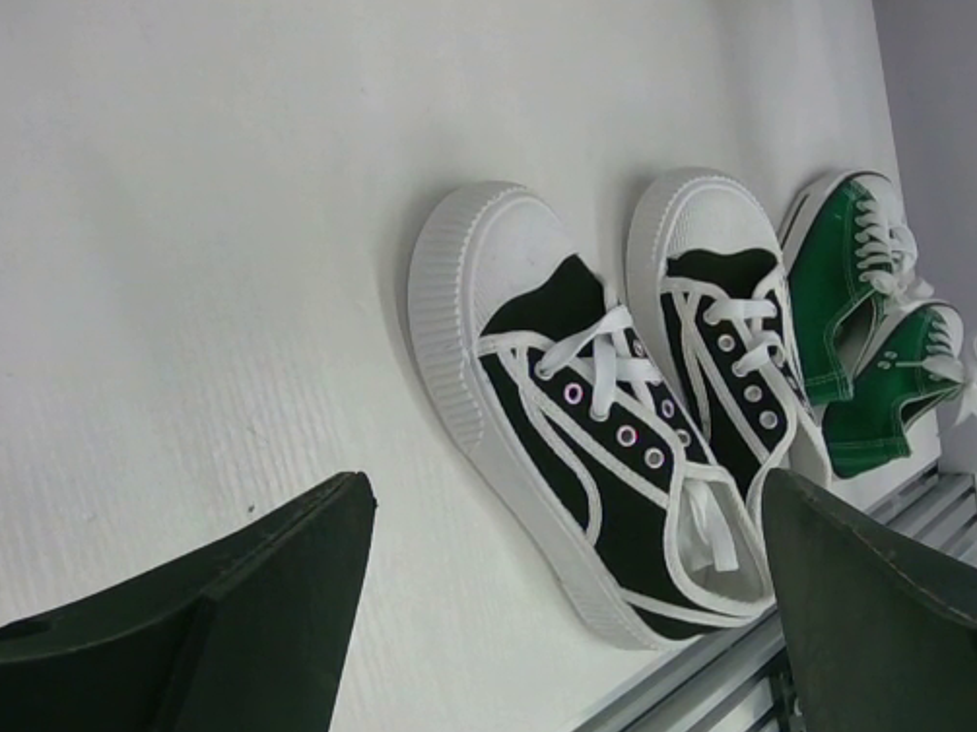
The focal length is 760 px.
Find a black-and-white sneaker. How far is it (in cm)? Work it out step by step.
Location: (546, 391)
Endpoints: (487, 479), (659, 372)
Apparent size = √((659 − 487)² + (479 − 372)²) = 203 px
Actual size ≈ 9.0 cm
Depth = focal length × actual size / apparent size = 760 × 9.0 / 203 = 33.7 cm
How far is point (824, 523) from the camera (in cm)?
11.2
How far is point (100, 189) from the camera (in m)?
0.253
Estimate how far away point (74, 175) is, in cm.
24.8
